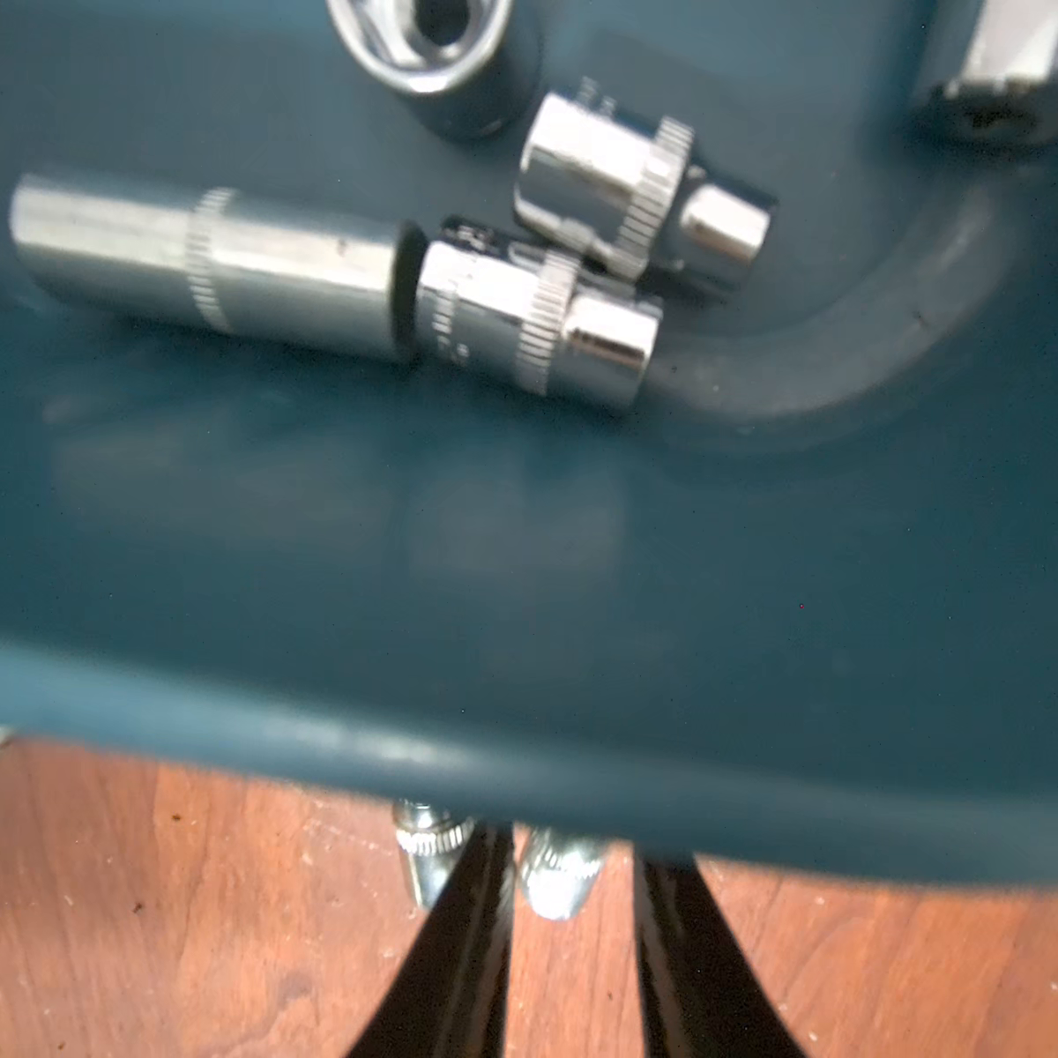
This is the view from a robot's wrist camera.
Measured along its longest side, the short socket at pixel (615, 192) is about 0.03 meters.
The distance from the camera to the short socket at pixel (615, 192) comes out to 0.07 meters.
